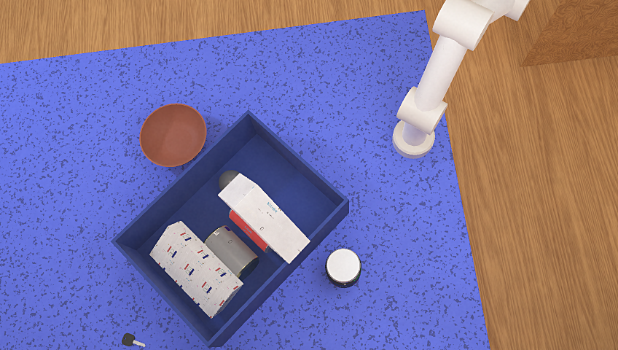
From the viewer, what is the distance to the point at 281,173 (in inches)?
48.72

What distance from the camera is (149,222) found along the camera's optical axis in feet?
3.799

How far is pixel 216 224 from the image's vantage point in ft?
3.978

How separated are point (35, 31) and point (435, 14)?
69.64 inches

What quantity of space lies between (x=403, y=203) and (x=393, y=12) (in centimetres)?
132.9

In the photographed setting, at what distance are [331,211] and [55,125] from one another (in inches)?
28.46

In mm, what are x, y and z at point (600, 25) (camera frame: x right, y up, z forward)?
(1050, 536, 1910)

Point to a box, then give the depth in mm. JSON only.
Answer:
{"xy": [264, 217], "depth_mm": 996}

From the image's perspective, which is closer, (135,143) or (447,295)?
(447,295)

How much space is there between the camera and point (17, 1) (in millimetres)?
2433

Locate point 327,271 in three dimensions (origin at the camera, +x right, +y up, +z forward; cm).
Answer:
(3.8, -19.5, 107.4)

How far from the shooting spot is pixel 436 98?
1019 mm

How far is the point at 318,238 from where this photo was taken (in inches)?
44.55

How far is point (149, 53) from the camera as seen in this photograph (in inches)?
53.64

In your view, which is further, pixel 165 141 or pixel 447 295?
pixel 165 141

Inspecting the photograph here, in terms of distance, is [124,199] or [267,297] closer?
[267,297]

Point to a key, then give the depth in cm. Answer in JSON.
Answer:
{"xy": [130, 340], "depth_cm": 114.8}

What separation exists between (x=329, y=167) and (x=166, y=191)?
372mm

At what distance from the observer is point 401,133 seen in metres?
1.213
